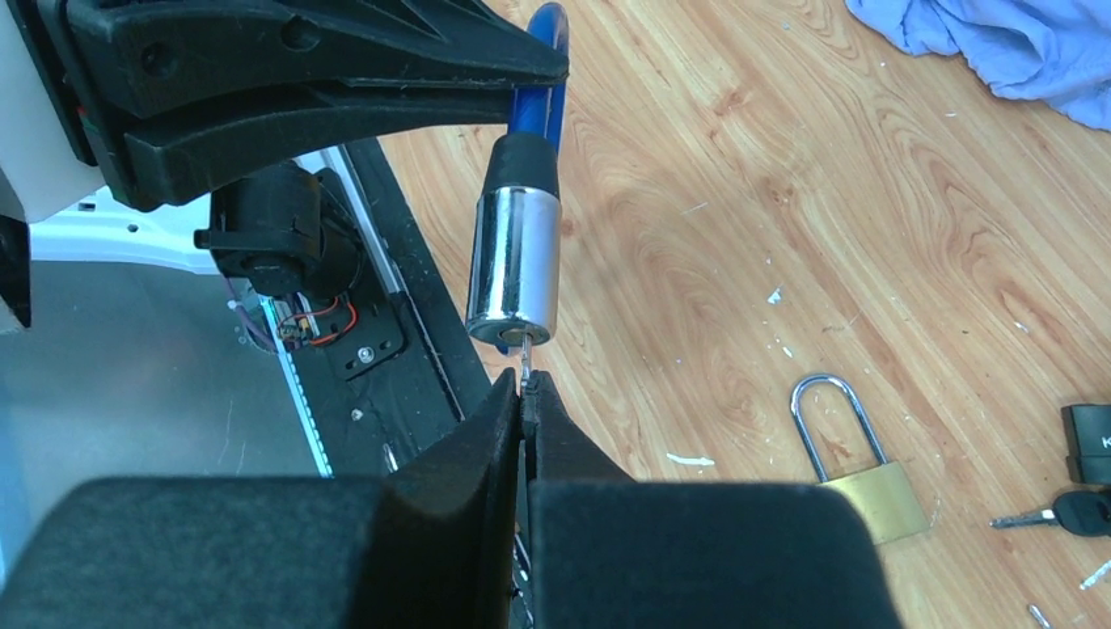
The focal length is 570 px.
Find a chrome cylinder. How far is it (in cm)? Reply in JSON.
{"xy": [515, 258], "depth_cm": 14.3}
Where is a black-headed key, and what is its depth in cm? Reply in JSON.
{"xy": [1077, 511], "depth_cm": 34.7}
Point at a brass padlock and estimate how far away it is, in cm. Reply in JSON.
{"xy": [877, 490], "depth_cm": 36.8}
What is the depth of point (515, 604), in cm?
6.2
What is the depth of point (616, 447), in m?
0.43
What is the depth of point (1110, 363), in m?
0.37
